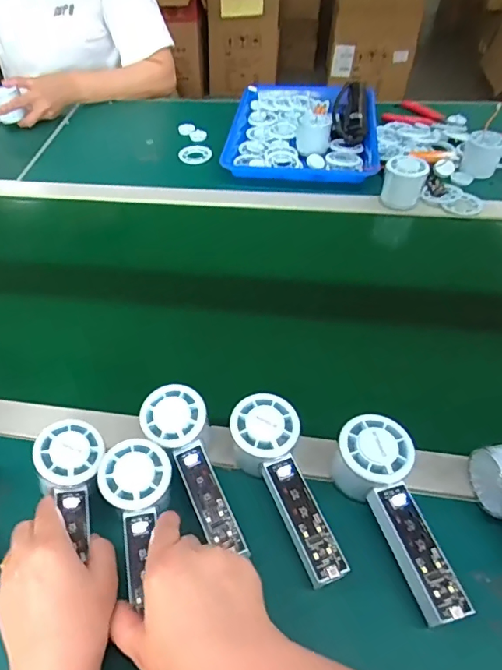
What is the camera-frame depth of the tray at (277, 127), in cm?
88.8
